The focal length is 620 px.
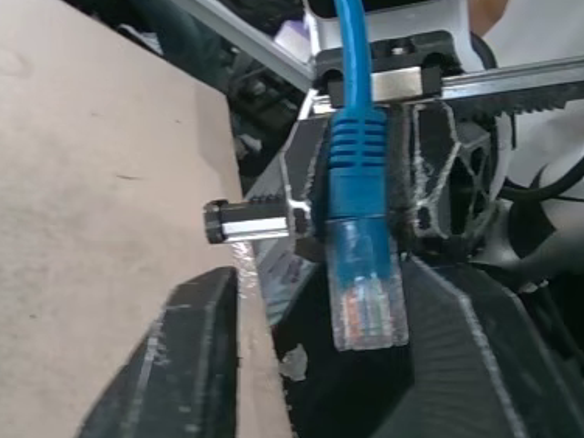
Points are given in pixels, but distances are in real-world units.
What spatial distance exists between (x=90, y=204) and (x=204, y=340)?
0.342 meters

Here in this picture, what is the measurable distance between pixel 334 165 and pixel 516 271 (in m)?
0.291

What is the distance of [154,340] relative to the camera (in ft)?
0.248

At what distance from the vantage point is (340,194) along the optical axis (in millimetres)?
107

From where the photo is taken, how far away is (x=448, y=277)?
0.282 ft

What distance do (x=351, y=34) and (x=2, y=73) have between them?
40.8cm

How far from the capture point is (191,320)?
7.8 centimetres

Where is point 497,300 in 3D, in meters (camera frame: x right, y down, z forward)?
(0.025, 0.010, 0.076)

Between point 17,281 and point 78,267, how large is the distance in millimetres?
41

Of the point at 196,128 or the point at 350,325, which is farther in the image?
the point at 196,128

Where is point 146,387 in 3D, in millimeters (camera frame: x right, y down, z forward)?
(-16, 19, 67)

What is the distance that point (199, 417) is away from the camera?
0.063 m

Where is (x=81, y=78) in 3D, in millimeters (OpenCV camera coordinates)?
(-181, -121, 529)

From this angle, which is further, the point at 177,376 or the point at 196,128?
the point at 196,128

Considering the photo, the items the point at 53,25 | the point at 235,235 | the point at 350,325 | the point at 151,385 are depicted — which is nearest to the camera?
the point at 151,385

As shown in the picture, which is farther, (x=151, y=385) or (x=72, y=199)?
(x=72, y=199)

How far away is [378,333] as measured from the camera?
10.1cm

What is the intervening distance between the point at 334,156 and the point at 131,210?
1.082 feet

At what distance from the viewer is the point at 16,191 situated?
356 millimetres

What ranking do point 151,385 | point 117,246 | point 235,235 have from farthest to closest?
1. point 117,246
2. point 235,235
3. point 151,385

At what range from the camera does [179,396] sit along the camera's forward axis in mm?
66

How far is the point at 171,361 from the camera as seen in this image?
0.071m

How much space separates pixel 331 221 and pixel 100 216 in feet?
1.010
